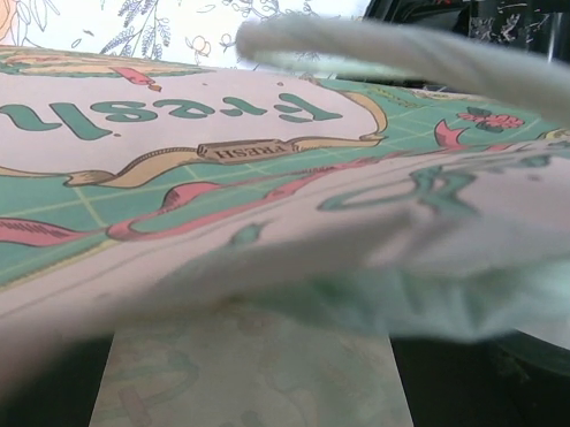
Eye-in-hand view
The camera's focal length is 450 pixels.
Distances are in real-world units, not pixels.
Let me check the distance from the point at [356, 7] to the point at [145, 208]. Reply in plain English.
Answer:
Just about 34.4 cm.
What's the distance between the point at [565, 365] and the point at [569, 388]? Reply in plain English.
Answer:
Somewhere around 1.3 cm.
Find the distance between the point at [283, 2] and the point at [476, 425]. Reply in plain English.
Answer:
30.0 cm or so.
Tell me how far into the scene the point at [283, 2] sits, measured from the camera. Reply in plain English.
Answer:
Approximately 31.9 cm.
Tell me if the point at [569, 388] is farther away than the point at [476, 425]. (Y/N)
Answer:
N
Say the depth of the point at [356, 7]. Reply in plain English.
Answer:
Looks like 35.7 cm.
